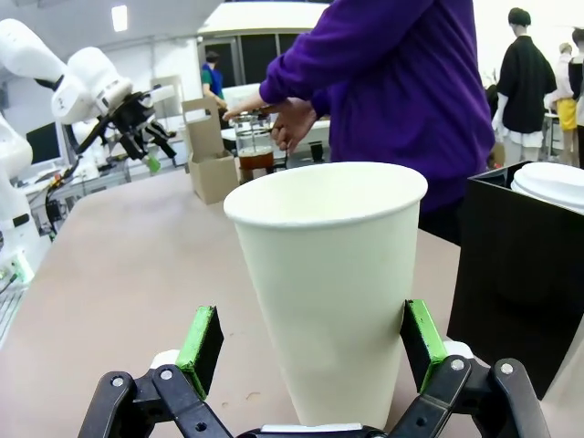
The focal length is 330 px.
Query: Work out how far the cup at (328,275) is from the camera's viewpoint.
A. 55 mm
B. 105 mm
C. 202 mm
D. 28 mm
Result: B. 105 mm
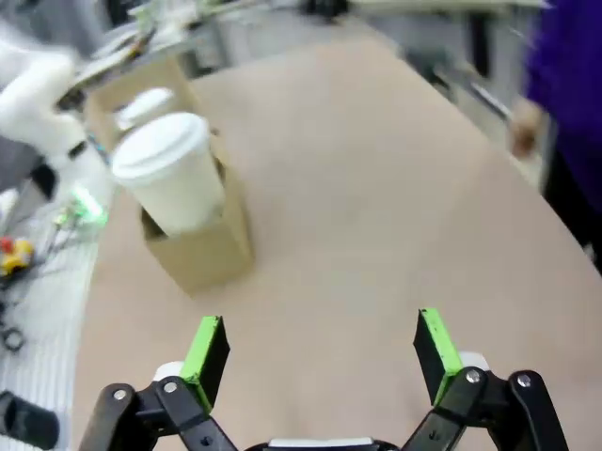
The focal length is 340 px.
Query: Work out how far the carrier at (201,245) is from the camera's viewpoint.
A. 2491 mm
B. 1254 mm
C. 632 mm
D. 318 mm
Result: D. 318 mm
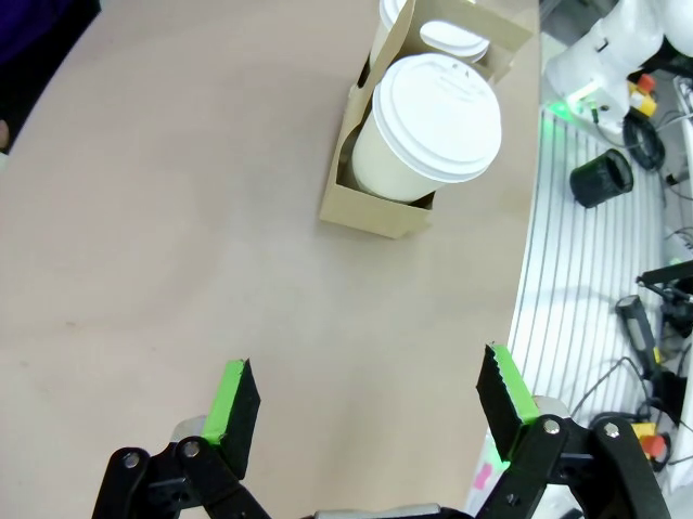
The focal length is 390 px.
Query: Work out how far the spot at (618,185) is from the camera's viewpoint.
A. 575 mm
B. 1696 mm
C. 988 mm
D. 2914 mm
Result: A. 575 mm
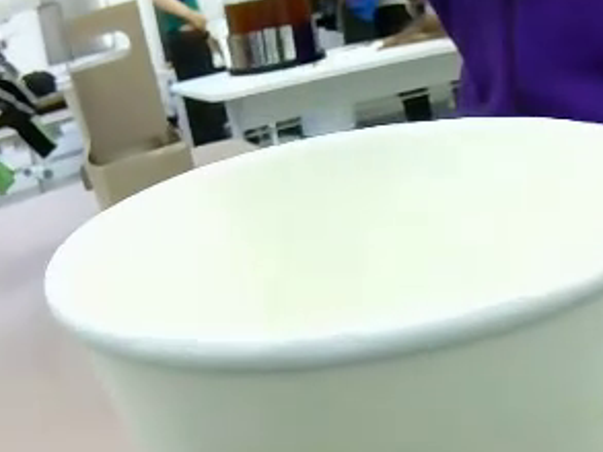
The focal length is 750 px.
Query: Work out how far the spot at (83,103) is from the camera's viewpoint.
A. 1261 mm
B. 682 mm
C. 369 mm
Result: B. 682 mm
